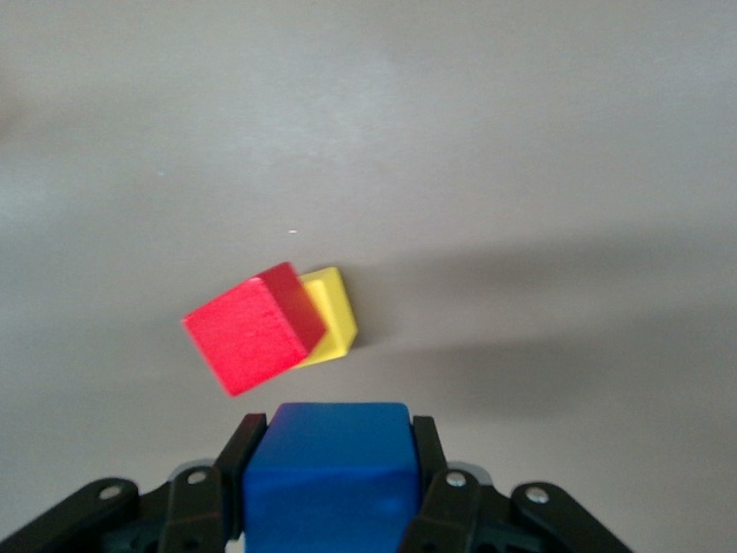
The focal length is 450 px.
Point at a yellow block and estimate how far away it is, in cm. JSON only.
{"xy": [324, 285], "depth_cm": 25.9}
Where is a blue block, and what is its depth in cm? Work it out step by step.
Pixel: (331, 477)
Opposite edges: (243, 478), (419, 478)
Apparent span = 419 - 243 = 176 px
True span ≈ 4.7 cm
Distance from the camera = focal length · true span / apparent span = 450 · 4.7 / 176 = 12.0 cm
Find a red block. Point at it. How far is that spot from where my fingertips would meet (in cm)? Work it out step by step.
Where the fingertips would meet: at (342, 440), depth ≈ 16.4 cm
Red block: at (259, 328), depth ≈ 21.5 cm
Ahead = object depth - fingertip depth = 21.5 - 16.4 = 5.1 cm
Right of the fingertips ≈ -4.3 cm
Down from the fingertips ≈ -3.5 cm
Distance = √(ahead² + right² + down²) = √(5.1² + (-4.3)² + (-3.5)²) = 7.5 cm
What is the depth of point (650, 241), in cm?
27.5
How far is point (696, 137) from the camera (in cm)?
26.1
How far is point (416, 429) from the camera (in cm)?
14.4
